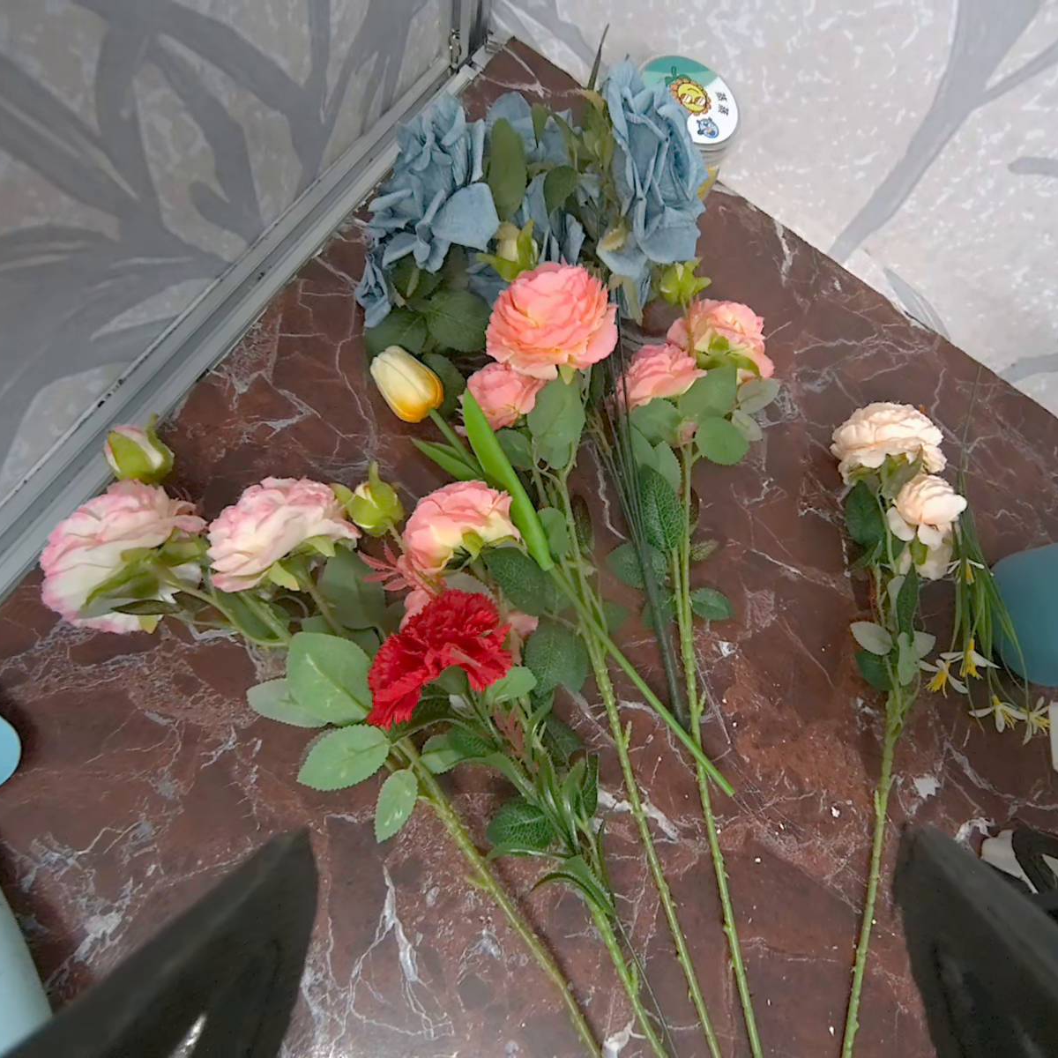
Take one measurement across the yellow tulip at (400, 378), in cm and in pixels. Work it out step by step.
True span ~ 4.4 cm
Opposite edges: (377, 355), (432, 410)
Span in the image = sqrt((432 - 377)**2 + (410 - 355)**2) = 78 px
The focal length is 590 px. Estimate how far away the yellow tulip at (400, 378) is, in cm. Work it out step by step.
Depth = focal length * true span / span in the image = 590 * 4.4 / 78 = 33.3 cm
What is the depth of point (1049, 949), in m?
0.066
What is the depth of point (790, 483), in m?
0.466
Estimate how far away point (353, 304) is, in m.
0.404
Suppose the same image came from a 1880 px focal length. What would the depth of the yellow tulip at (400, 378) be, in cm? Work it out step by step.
Depth = focal length * true span / span in the image = 1880 * 4.4 / 78 = 106.1 cm
